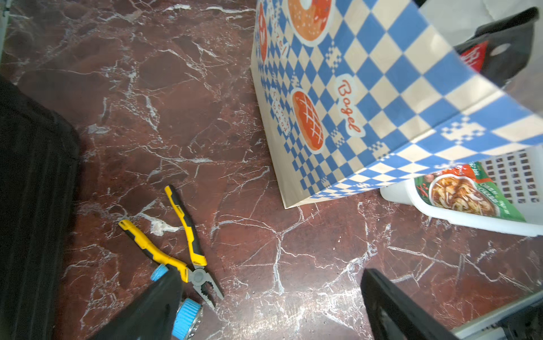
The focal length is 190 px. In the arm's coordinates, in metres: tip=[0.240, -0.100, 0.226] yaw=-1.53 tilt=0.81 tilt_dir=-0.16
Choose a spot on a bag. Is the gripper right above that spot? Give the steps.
Bag: at (381, 88)
Going straight down, the gripper lands at: (242, 250)
Gap right in the picture ≈ 0.048 m
Gap up in the picture ≈ 0.084 m
Picture right, in the arm's axes = (cos(yaw), sin(yaw)) = (cos(-1.53), sin(-1.53)) = (0.041, -0.999)
Picture up, in the arm's axes = (-sin(yaw), cos(yaw)) = (0.999, 0.041)
Move = gap right × picture right + gap up × picture up = 0.048 × (0.041, -0.999) + 0.084 × (0.999, 0.041) = (0.086, -0.045) m
Goal = tip + move = (0.240, -0.100) + (0.086, -0.045) = (0.326, -0.145) m
Length of the move = √(0.086² + (-0.045)²) = 0.097 m
Lined up (within 0.02 m)? 0.097 ≥ 0.02, so no
